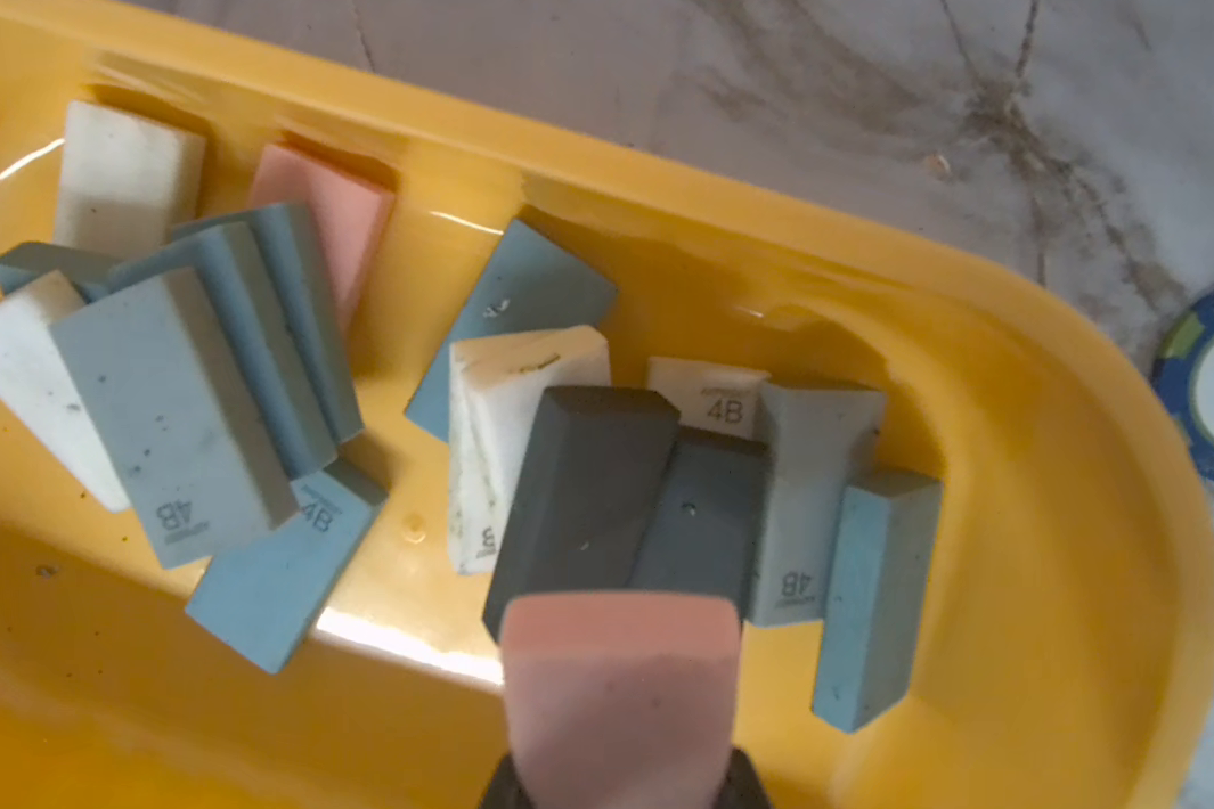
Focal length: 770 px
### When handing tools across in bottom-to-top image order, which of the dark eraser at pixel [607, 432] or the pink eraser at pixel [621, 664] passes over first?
The pink eraser

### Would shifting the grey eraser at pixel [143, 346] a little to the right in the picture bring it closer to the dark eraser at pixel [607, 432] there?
Yes

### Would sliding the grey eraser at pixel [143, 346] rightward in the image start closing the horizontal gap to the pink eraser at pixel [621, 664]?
Yes

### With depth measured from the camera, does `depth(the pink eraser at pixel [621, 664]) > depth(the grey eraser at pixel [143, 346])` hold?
No

